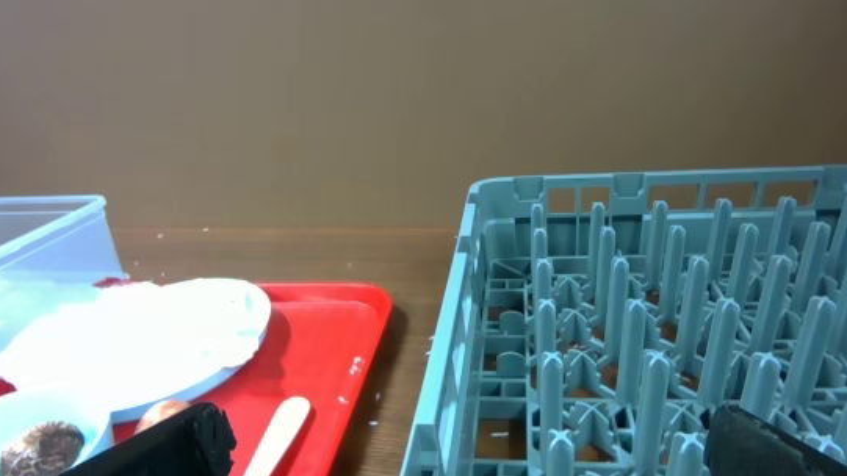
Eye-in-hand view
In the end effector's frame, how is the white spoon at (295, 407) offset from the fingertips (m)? Using the gripper's own axes, the move from the fingertips to the white spoon at (295, 407) is 0.121 m to the left, 0.180 m down and 0.201 m forward.
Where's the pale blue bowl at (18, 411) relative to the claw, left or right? Left!
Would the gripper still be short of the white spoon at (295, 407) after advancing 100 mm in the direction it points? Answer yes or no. Yes
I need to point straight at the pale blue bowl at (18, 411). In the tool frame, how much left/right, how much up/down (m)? You'd move 0.289 m to the left and 0.161 m down.
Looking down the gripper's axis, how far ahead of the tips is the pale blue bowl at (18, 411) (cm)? I'd say 17.5 cm.
